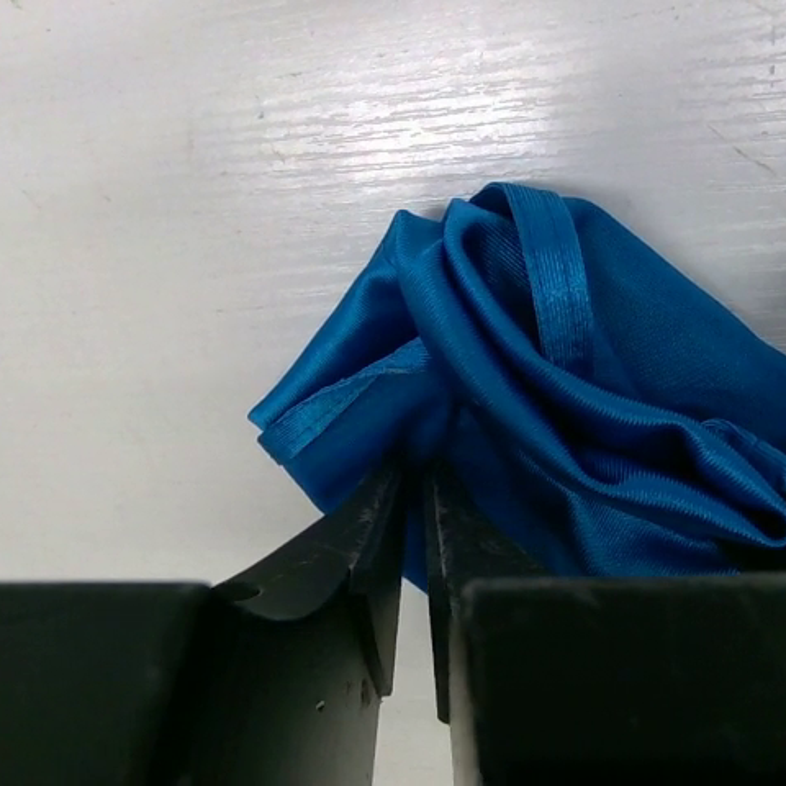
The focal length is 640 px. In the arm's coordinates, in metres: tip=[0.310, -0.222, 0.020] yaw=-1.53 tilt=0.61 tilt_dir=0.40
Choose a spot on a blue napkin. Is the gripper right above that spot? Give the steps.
Blue napkin: at (631, 377)
Spot straight below the gripper: (413, 471)
Offset right in the picture ≈ 0.045 m
Offset up in the picture ≈ 0.029 m
Picture right, in the arm's axes = (cos(yaw), sin(yaw)) = (cos(-1.53), sin(-1.53)) = (0.041, -0.999)
Picture up, in the arm's axes = (-sin(yaw), cos(yaw)) = (0.999, 0.041)
Move = offset right · picture right + offset up · picture up = 0.045 · (0.041, -0.999) + 0.029 · (0.999, 0.041) = (0.031, -0.044) m
New position = tip + move = (0.310, -0.222) + (0.031, -0.044) = (0.341, -0.266) m
Distance to move = √(0.031² + (-0.044)²) = 0.054 m
Lined up (within 0.02 m)? 0.054 ≥ 0.02, so no
